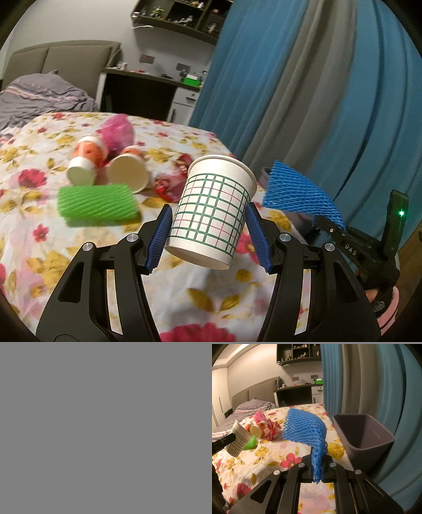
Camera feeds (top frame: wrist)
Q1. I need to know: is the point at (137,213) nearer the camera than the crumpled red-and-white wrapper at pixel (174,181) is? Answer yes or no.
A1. yes

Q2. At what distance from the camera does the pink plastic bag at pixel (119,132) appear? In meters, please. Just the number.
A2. 0.291

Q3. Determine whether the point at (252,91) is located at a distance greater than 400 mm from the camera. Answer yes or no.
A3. yes

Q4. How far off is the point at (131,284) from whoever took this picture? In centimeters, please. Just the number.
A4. 4.5

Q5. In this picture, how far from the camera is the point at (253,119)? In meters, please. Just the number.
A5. 0.698

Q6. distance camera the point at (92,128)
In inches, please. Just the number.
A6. 15.4

